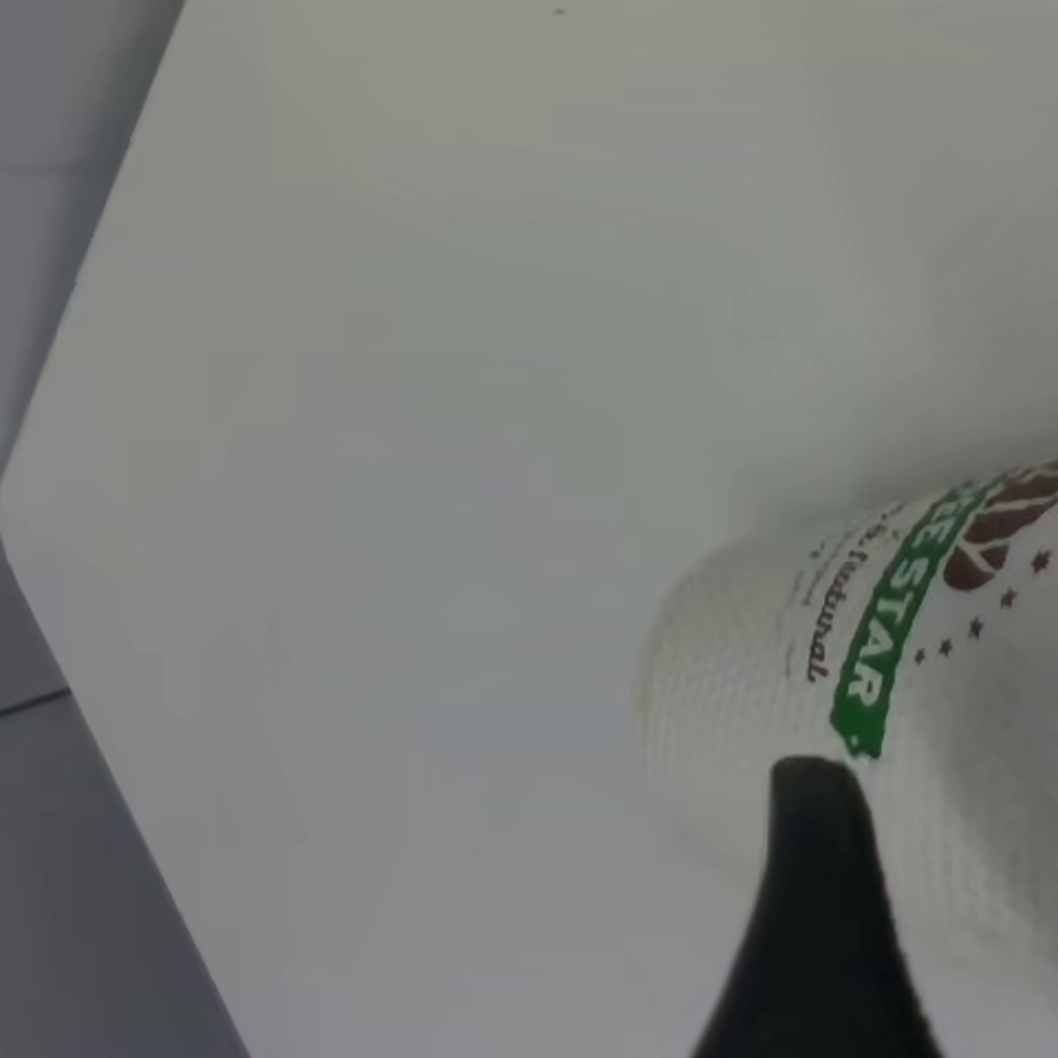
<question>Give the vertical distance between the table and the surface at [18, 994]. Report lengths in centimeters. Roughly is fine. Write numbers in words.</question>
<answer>Two centimetres</answer>
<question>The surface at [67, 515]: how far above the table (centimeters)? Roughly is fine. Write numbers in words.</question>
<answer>Zero centimetres</answer>
